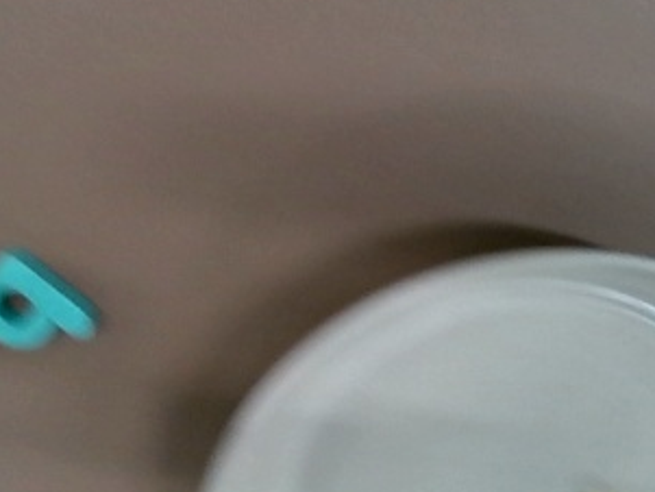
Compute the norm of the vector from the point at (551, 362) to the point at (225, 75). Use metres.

About 0.128 m.

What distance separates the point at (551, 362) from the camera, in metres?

About 0.258 m.

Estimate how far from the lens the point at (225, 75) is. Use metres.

About 0.223 m.

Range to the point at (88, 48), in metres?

About 0.216 m.

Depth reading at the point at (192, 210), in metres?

About 0.234 m.

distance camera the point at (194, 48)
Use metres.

About 0.219 m.

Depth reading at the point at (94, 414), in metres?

About 0.254 m.

